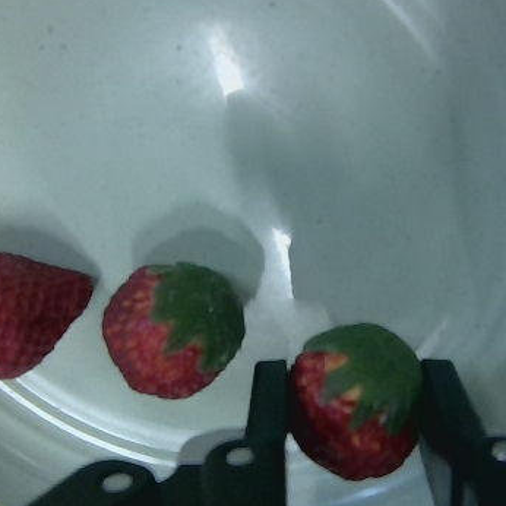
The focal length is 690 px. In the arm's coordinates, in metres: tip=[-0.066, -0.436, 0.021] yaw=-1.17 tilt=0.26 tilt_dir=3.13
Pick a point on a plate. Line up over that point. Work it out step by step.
Plate: pixel (351, 101)
Where the gripper would land: (356, 402)
Error right in the image ≈ -0.002 m
Error up in the image ≈ 0.066 m
Image right, in the arm's axes = (cos(yaw), sin(yaw)) = (cos(-1.17), sin(-1.17)) = (0.390, -0.921)
Image up, in the arm's axes = (-sin(yaw), cos(yaw)) = (0.921, 0.390)
Move = error right * image right + error up * image up = -0.002 * (0.390, -0.921) + 0.066 * (0.921, 0.390) = (0.060, 0.028) m
Target = tip + move = (-0.066, -0.436) + (0.060, 0.028) = (-0.006, -0.408) m
Distance to move = sqrt(0.060^2 + 0.028^2) = 0.066 m
Lined up already (within 0.02 m)? 0.066 >= 0.02, so no
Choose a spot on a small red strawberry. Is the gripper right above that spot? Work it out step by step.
Small red strawberry: pixel (0, 309)
Where the gripper would land: (356, 402)
Error right in the image ≈ -0.081 m
Error up in the image ≈ 0.022 m
Image right, in the arm's axes = (cos(yaw), sin(yaw)) = (cos(-1.17), sin(-1.17)) = (0.390, -0.921)
Image up, in the arm's axes = (-sin(yaw), cos(yaw)) = (0.921, 0.390)
Move = error right * image right + error up * image up = -0.081 * (0.390, -0.921) + 0.022 * (0.921, 0.390) = (-0.011, 0.083) m
Target = tip + move = (-0.066, -0.436) + (-0.011, 0.083) = (-0.077, -0.353) m
Distance to move = sqrt((-0.011)^2 + 0.083^2) = 0.084 m
Lined up (within 0.02 m)? 0.084 >= 0.02, so no
